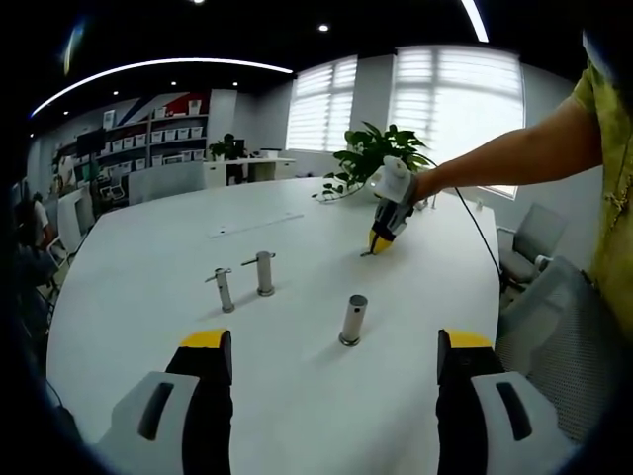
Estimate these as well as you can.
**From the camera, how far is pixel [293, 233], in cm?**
50.0 cm

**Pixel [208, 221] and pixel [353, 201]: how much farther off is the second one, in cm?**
35.2 cm

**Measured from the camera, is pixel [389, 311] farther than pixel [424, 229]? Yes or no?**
no

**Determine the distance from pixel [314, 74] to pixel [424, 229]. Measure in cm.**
393.2 cm

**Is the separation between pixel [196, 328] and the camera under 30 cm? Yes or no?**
yes

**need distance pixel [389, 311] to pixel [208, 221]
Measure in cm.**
52.1 cm

